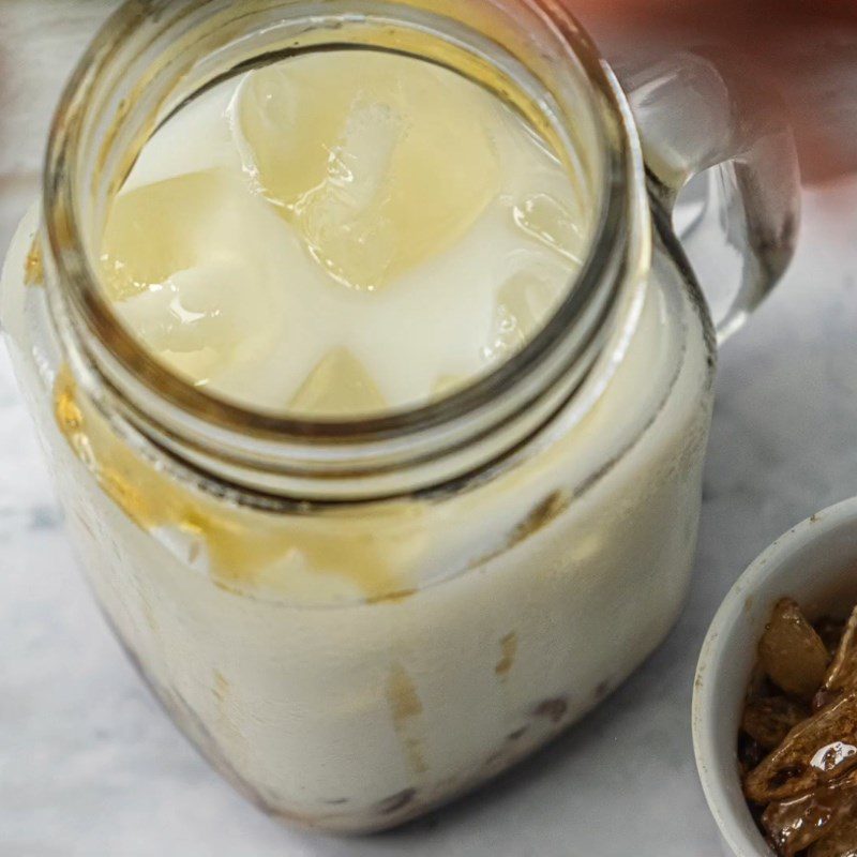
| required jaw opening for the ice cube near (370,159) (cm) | 3.3 |
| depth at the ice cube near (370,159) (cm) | 29.5 |
